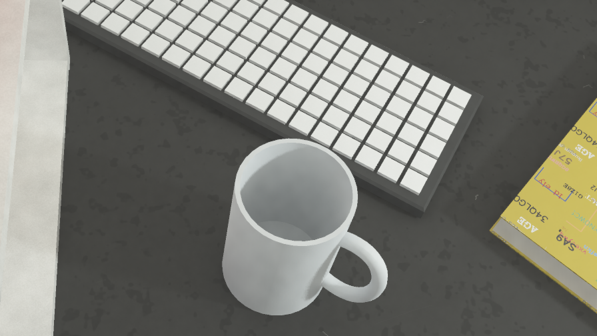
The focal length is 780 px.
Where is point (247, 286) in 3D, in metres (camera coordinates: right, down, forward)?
(-0.033, 0.076, 0.502)

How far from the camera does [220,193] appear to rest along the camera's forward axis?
0.570 m

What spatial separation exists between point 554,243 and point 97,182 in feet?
1.090

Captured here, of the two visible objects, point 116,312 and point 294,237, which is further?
point 294,237

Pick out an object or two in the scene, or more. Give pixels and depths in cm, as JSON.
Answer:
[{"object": "mug", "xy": [296, 210], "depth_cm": 54.3}]

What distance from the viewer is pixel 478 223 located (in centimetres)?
59.0

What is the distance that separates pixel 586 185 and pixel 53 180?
1.293ft

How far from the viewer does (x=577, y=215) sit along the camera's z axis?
0.579 metres

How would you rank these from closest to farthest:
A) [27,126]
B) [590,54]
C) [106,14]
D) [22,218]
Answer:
[22,218] → [27,126] → [106,14] → [590,54]

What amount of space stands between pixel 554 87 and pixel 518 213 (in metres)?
0.159

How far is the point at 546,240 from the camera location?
0.563 m

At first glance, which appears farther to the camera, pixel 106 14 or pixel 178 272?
pixel 106 14

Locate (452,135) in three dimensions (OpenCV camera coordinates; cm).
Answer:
(12.2, -2.5, 61.4)

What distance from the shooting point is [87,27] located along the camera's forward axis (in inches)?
24.25

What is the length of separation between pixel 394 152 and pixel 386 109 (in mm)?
41

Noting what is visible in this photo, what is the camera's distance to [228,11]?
0.648 metres

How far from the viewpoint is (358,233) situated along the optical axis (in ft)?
1.871

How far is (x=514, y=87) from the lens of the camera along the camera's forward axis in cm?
67.0
